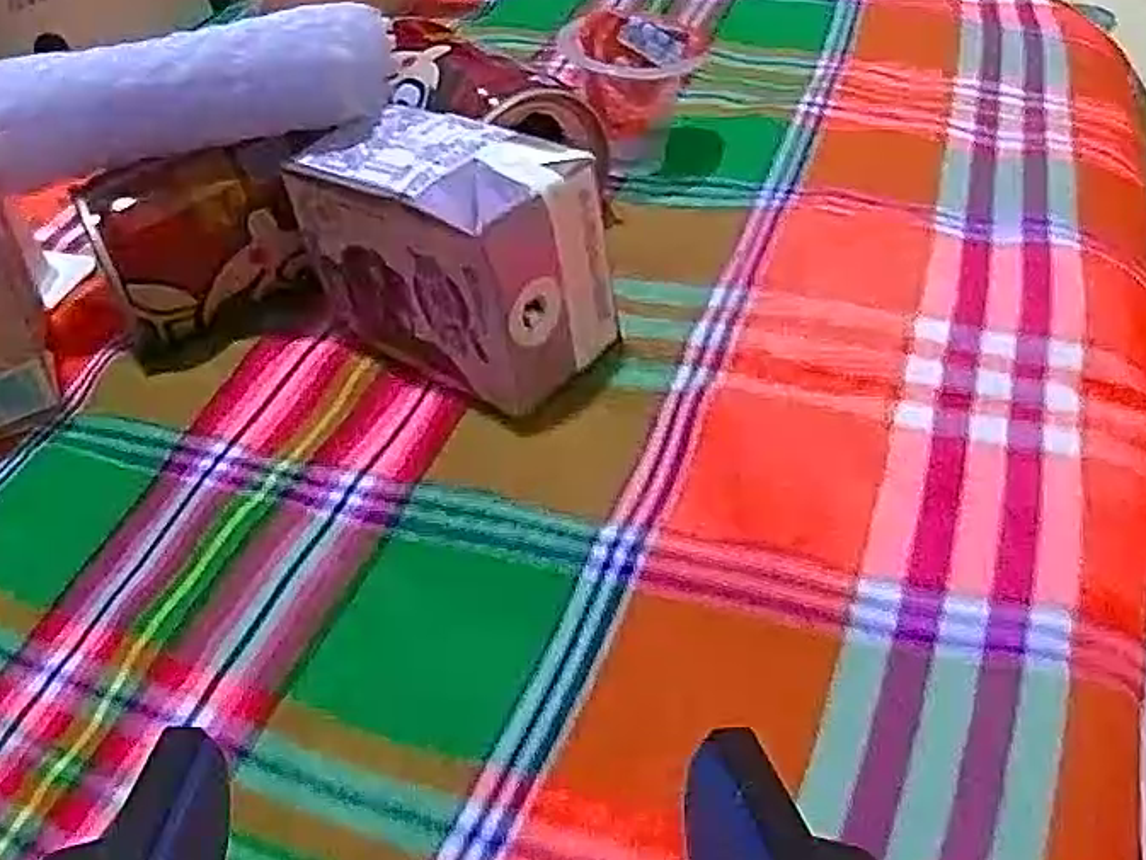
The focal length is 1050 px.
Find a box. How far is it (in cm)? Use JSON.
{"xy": [458, 237], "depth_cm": 20.6}
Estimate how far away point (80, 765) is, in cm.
18.8
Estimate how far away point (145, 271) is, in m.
0.253
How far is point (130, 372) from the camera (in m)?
0.275
